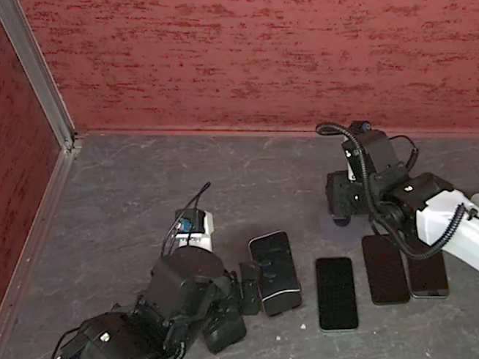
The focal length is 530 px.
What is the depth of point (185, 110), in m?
1.213
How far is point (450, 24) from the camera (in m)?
1.032
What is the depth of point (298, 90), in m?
1.165
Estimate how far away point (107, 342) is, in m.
0.513
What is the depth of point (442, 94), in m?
1.177
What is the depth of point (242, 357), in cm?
90.3
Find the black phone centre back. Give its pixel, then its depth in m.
(271, 258), 0.905 m
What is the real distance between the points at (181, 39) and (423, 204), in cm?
65.2
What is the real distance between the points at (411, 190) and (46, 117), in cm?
89.3
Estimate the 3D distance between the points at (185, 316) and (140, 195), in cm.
62.0
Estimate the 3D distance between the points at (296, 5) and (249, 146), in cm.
35.0
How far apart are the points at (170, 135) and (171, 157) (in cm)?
6.4
